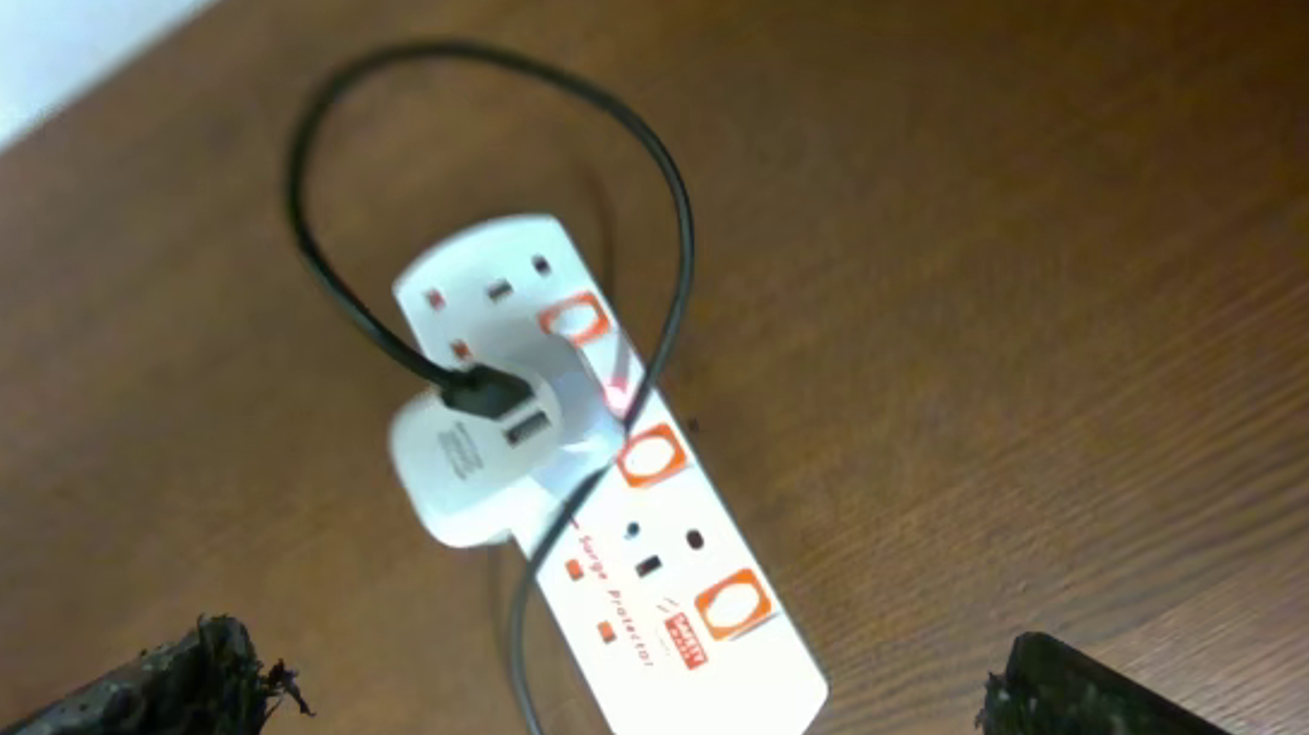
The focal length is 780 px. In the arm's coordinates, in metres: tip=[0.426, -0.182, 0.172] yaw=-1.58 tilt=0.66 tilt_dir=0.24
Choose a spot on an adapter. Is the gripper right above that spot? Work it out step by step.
Adapter: pixel (474, 459)
Spot straight below the gripper: (730, 591)
Error right in the image ≈ -0.072 m
Error up in the image ≈ 0.038 m
Image right, in the arm's axes = (cos(yaw), sin(yaw)) = (cos(-1.58), sin(-1.58)) = (-0.009, -1.000)
Image up, in the arm's axes = (-sin(yaw), cos(yaw)) = (1.000, -0.009)
Move = error right × image right + error up × image up = -0.072 × (-0.009, -1.000) + 0.038 × (1.000, -0.009) = (0.039, 0.072) m
Target = tip + move = (0.426, -0.182) + (0.039, 0.072) = (0.465, -0.110) m
Length of the move = √(0.039² + 0.072²) = 0.082 m
Lined up (within 0.02 m)? 0.082 ≥ 0.02, so no
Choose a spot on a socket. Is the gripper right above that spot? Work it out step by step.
Socket: pixel (642, 560)
Spot straight below the gripper: (730, 591)
Error right in the image ≈ -0.028 m
Error up in the image ≈ 0.009 m
Image right, in the arm's axes = (cos(yaw), sin(yaw)) = (cos(-1.58), sin(-1.58)) = (-0.009, -1.000)
Image up, in the arm's axes = (-sin(yaw), cos(yaw)) = (1.000, -0.009)
Move = error right × image right + error up × image up = -0.028 × (-0.009, -1.000) + 0.009 × (1.000, -0.009) = (0.009, 0.028) m
Target = tip + move = (0.426, -0.182) + (0.009, 0.028) = (0.435, -0.154) m
Length of the move = √(0.009² + 0.028²) = 0.029 m
Lined up (within 0.02 m)? 0.029 ≥ 0.02, so no
